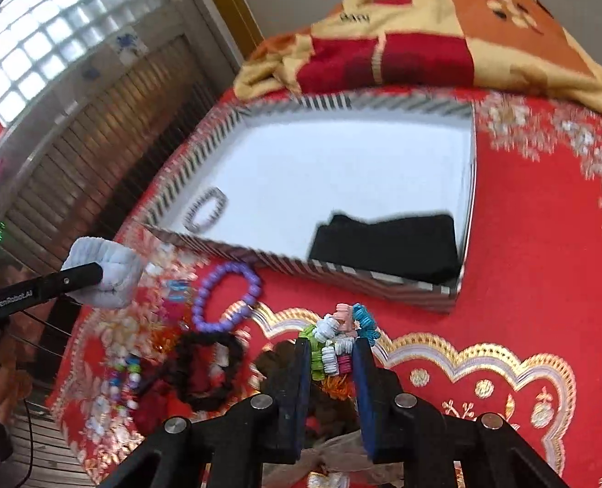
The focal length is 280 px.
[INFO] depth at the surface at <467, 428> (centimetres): 5.7
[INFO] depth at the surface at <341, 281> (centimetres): 19.0
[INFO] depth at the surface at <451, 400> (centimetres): 13.5
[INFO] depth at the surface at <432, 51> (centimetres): 30.6
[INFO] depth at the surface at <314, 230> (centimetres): 24.7
